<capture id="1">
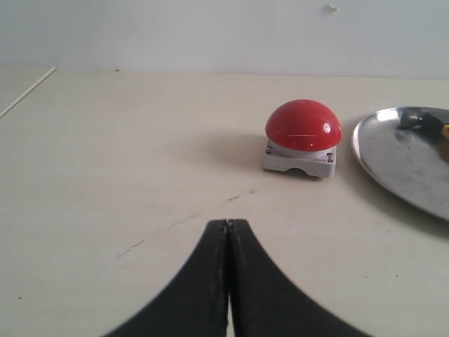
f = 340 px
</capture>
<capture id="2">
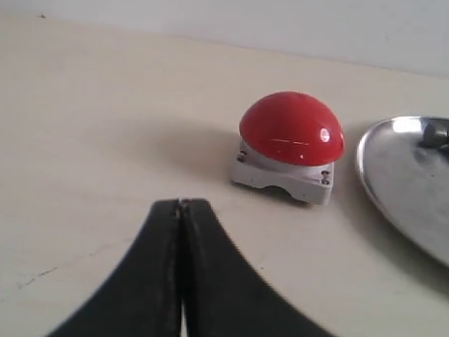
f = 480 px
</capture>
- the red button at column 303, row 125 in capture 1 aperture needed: 8 cm.
